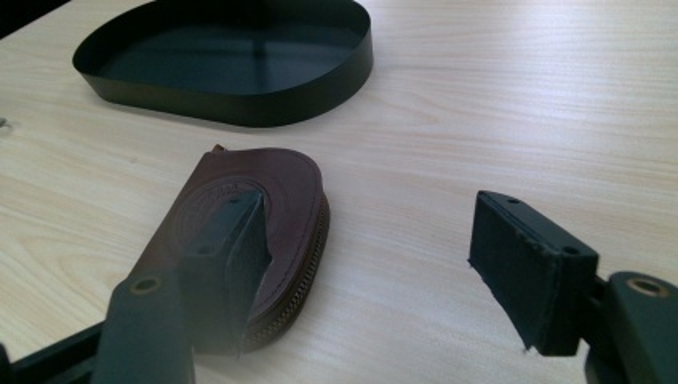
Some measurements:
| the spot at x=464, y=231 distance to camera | 17.8cm |
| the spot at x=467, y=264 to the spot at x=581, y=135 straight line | 11.5cm |
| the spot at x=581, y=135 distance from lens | 20.6cm |
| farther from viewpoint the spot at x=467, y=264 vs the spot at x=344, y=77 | the spot at x=344, y=77 |
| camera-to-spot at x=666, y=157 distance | 18.7cm |
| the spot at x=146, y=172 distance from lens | 24.7cm |
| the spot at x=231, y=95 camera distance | 23.9cm |
